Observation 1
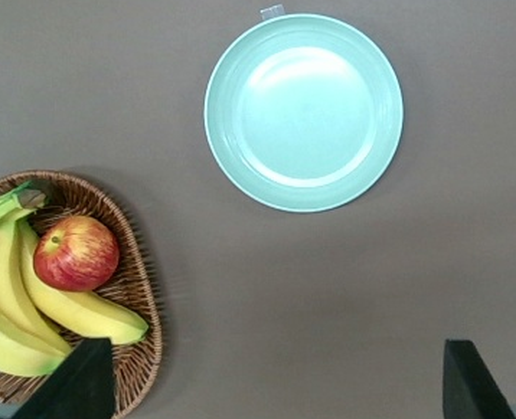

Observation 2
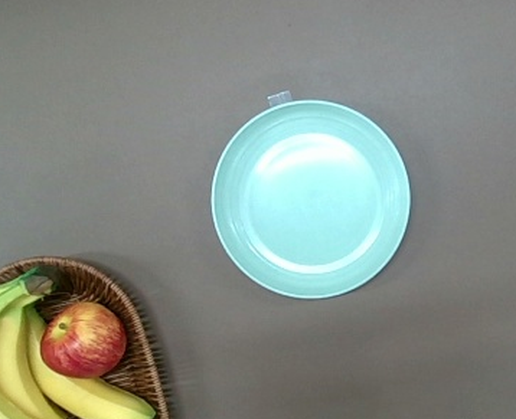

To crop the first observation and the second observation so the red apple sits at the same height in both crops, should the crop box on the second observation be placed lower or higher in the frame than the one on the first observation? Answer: lower
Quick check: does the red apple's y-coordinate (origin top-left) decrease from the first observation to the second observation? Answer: no
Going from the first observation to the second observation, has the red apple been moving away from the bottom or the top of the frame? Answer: the top
